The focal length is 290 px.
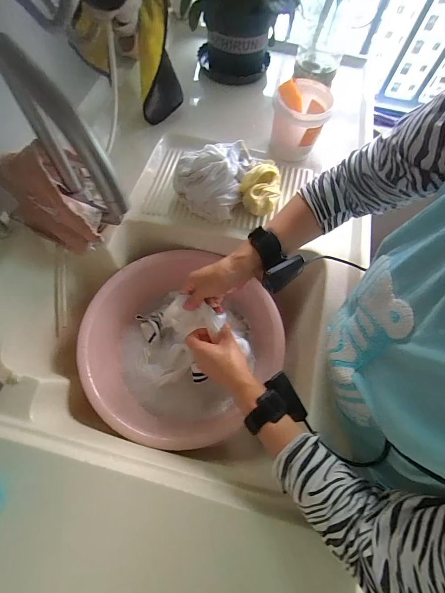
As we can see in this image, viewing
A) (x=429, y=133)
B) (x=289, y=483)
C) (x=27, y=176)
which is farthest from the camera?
(x=27, y=176)

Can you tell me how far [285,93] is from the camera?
1.903ft

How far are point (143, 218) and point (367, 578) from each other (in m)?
0.598

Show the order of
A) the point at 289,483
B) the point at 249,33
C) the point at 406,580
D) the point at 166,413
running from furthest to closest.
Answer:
the point at 249,33 → the point at 166,413 → the point at 289,483 → the point at 406,580

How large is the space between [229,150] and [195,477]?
55.1cm

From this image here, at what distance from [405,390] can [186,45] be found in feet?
3.134

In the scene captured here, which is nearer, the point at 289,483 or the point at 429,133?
the point at 429,133

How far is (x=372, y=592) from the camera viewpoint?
259 mm

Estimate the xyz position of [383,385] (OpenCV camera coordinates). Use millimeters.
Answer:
(160, 88, 286)

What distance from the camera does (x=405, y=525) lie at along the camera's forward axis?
237 millimetres

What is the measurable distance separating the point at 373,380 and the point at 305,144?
488 millimetres

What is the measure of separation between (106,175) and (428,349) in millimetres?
310

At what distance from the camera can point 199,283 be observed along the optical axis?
17.53 inches

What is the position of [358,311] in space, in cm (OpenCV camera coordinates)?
(16.2, 1.8, 34.6)

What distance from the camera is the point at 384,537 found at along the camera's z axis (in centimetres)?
25.4

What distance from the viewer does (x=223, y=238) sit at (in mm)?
577

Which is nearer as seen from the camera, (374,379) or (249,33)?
(374,379)

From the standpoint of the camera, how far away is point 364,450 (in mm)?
363

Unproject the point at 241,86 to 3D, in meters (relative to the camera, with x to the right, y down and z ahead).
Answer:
(0.048, -0.541, 0.744)

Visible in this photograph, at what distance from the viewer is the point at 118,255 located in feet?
1.874

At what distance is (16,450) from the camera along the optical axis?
407mm

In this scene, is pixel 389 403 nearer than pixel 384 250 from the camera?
Yes

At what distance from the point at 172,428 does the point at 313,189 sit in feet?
1.477
